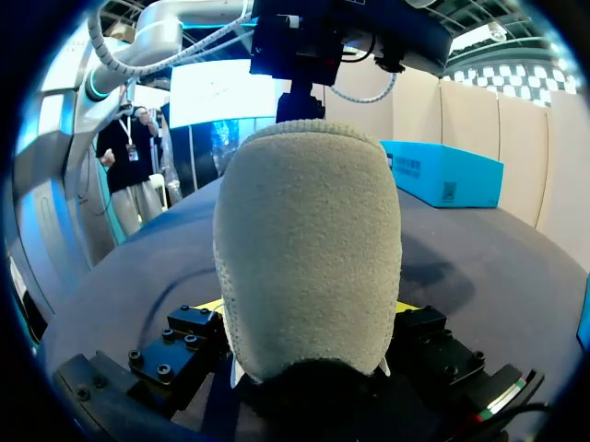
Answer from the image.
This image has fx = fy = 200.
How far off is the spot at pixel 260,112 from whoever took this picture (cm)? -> approx. 157.4 cm
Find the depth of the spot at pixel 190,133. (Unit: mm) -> approx. 1396 mm
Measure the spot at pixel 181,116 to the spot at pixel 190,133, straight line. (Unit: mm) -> approx. 197 mm
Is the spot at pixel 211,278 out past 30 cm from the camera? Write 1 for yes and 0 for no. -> 0
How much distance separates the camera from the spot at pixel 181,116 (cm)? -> approx. 124.5 cm
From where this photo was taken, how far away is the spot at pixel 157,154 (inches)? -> approx. 70.3 in
